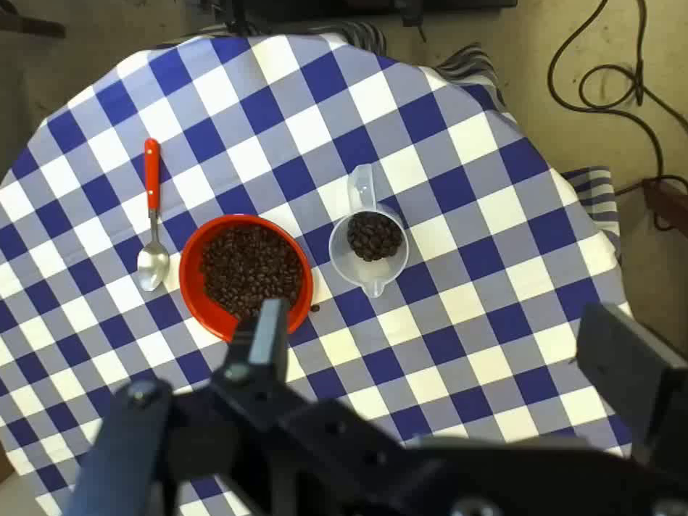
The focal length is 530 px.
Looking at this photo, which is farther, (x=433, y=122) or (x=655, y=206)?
(x=655, y=206)

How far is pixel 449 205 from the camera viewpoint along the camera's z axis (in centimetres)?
60.8

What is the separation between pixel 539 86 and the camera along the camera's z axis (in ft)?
4.098

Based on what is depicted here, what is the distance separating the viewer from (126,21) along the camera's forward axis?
134.5cm

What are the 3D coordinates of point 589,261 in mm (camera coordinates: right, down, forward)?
(272, 4, 600)

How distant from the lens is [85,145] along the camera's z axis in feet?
2.147

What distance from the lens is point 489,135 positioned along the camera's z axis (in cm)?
58.3

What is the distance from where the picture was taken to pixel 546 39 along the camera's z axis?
1.219 meters

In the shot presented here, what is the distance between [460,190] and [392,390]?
26.7 centimetres

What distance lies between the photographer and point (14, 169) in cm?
68.1

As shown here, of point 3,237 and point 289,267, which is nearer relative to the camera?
point 289,267

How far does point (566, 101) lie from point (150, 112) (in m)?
0.989

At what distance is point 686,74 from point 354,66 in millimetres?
979

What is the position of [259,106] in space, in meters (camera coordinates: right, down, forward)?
(-0.097, -0.174, 0.609)

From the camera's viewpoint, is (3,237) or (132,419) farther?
(3,237)

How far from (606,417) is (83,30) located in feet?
4.786

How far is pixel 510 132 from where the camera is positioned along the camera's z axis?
579 millimetres

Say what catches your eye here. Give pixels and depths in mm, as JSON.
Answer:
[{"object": "measuring cup", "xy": [354, 269], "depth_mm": 610}, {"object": "checked tablecloth", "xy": [468, 295], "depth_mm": 631}, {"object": "spoon", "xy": [153, 201], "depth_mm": 655}]
